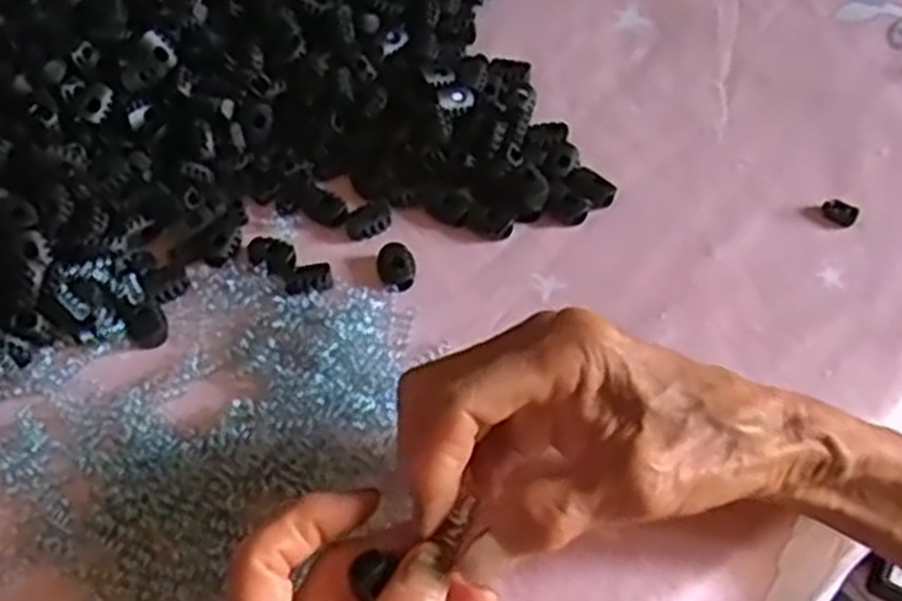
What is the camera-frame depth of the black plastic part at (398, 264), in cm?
42.1
